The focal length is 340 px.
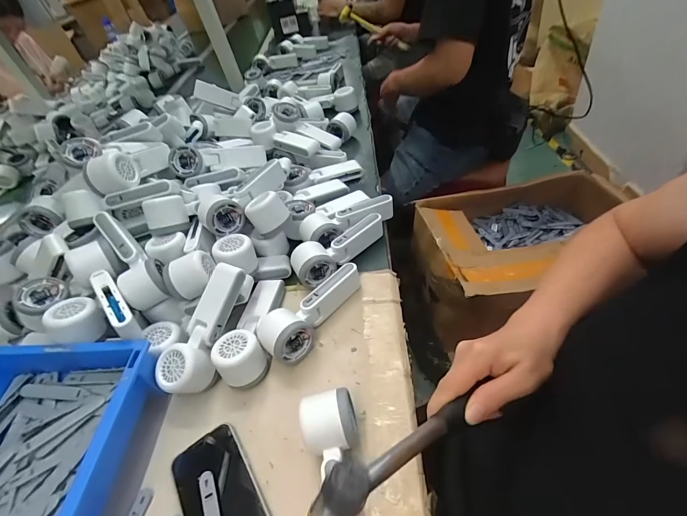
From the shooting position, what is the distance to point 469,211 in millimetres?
1015

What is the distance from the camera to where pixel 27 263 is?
0.530 meters

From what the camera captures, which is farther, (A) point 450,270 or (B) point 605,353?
(A) point 450,270

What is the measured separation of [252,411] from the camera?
41.8 cm

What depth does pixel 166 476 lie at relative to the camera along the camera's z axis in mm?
381

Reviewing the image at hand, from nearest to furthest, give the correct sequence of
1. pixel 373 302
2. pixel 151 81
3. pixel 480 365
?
1. pixel 480 365
2. pixel 373 302
3. pixel 151 81

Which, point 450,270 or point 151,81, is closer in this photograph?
point 450,270

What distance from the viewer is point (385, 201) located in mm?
591

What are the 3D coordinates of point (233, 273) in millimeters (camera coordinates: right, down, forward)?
(-144, 21, 454)

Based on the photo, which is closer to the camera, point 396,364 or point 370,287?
point 396,364

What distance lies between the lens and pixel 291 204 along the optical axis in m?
0.606

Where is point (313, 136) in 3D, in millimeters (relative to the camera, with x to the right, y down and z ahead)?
(-65, -263, 745)

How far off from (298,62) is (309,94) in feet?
1.229

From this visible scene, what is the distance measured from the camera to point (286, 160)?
0.684 meters

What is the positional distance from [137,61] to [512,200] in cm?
166.0

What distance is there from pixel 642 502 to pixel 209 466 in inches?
16.80

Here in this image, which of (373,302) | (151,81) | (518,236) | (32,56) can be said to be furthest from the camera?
(32,56)

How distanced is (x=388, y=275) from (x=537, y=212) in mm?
750

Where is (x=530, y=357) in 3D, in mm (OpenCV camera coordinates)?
(153, 81, 282)

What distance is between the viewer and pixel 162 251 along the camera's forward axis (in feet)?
1.639

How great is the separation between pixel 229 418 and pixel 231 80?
1116 millimetres

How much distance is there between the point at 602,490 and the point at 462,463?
13.0 cm

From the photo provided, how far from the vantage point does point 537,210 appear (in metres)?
1.043
